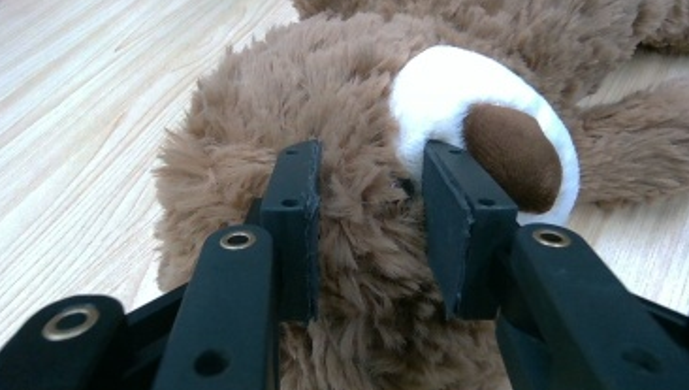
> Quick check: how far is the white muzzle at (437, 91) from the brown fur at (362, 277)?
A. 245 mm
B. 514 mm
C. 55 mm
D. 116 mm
C. 55 mm
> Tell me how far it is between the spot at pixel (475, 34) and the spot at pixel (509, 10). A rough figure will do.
23 mm
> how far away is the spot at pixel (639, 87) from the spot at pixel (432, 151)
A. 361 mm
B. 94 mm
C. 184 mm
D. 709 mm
C. 184 mm
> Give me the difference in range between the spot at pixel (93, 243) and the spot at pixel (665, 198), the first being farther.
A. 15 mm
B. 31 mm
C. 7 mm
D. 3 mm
B. 31 mm
